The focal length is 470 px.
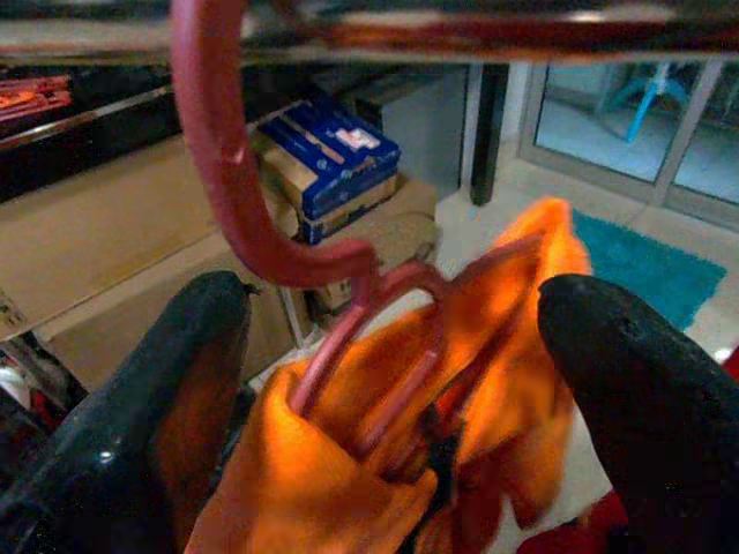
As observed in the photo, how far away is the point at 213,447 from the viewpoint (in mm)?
78

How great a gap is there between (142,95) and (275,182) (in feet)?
0.996

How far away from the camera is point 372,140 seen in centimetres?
98.1

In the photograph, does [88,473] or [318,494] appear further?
[318,494]

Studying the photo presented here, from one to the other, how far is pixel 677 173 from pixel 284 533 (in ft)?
5.135

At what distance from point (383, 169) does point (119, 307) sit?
0.564 metres

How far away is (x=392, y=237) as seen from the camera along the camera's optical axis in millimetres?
1083

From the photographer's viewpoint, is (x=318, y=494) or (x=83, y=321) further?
(x=83, y=321)

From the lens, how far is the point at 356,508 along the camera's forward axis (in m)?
0.115

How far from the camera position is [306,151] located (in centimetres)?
93.6

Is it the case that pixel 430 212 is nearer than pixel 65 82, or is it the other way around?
pixel 65 82

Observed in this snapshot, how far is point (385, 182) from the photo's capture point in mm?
1024

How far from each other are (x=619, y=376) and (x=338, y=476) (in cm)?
6.3

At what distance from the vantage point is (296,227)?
3.015 ft

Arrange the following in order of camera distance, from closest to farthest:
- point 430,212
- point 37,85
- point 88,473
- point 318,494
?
point 88,473 < point 318,494 < point 37,85 < point 430,212

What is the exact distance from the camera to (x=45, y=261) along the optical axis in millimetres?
706

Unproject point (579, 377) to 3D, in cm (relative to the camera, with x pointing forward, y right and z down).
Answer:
(8.8, 3.9, 2.0)

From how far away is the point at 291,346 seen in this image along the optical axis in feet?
3.629

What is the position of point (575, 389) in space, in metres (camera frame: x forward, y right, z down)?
(0.090, 0.039, 0.023)

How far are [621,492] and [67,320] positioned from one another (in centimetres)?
84.7

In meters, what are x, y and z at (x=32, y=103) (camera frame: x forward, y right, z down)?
(0.626, -0.452, -0.222)

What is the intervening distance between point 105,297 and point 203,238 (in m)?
0.193

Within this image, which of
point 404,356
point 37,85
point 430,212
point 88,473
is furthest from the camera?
point 430,212
